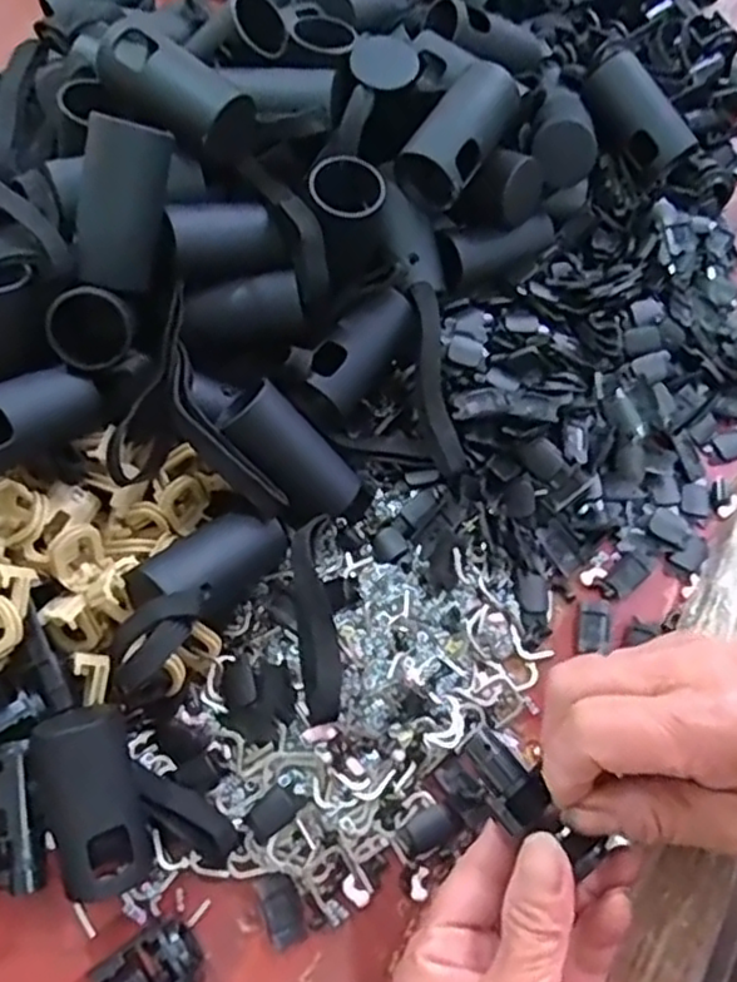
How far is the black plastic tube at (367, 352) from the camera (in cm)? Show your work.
Endpoints: (404, 295), (316, 393)
Real size ≈ 5.9 cm
Size in the image = √((404 − 316)² + (393 − 295)²) = 132 px
Focal length ≈ 790 px
Distance = focal length × real size ÷ size in the image = 790 × 5.9 ÷ 132 = 35.3 cm
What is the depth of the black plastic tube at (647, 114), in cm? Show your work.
Endpoints: (595, 67), (670, 167)
Real size ≈ 6.5 cm
Size in the image = √((670 − 595)² + (167 − 67)²) = 125 px
Distance = focal length × real size ÷ size in the image = 790 × 6.5 ÷ 125 = 41.1 cm
